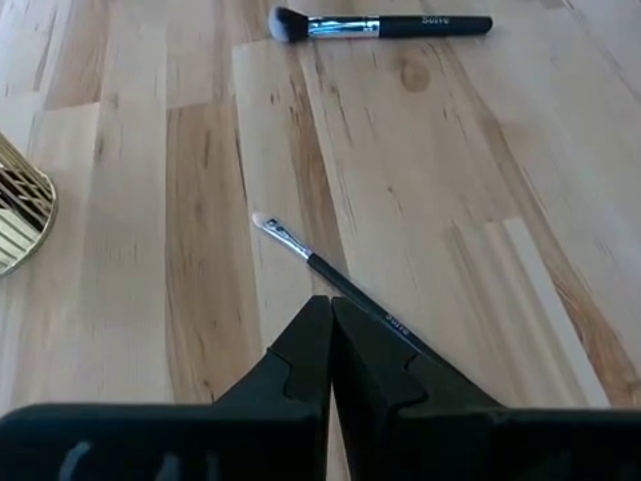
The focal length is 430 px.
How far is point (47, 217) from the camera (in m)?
0.231
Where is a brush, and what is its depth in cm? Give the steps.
Pixel: (295, 27)
Edge pixels: (269, 24), (492, 24)
Size in pixels = 492 - 269 = 223 px
True size: about 14.0 cm
Depth = focal length * true size / size in pixels = 430 * 14.0 / 223 = 27.0 cm
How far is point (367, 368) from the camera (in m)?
0.071
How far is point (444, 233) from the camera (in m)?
0.206
